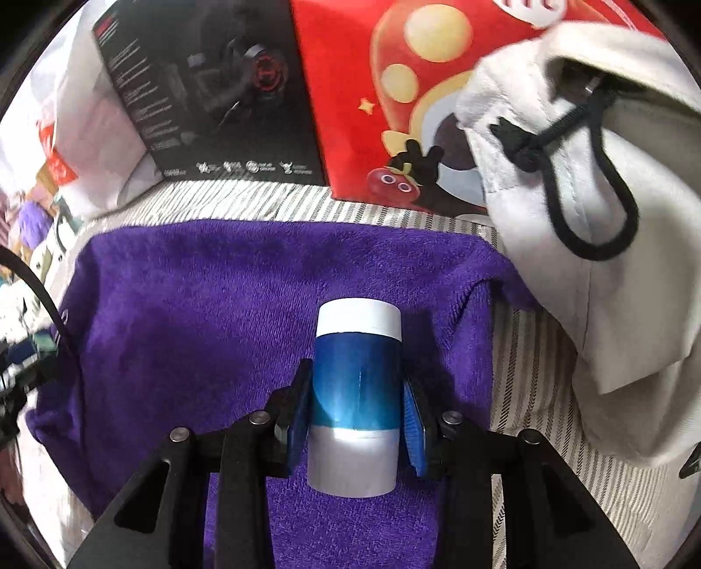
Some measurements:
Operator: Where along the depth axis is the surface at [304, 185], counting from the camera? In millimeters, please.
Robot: 201 millimeters
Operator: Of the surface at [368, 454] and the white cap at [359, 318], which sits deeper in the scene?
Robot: the white cap at [359, 318]
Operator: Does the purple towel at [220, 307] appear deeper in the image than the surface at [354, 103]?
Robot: yes
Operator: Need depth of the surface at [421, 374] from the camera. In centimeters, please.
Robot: 12.2 centimeters
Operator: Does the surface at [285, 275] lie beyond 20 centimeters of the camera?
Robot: no
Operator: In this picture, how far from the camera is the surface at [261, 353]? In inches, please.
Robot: 5.3 inches
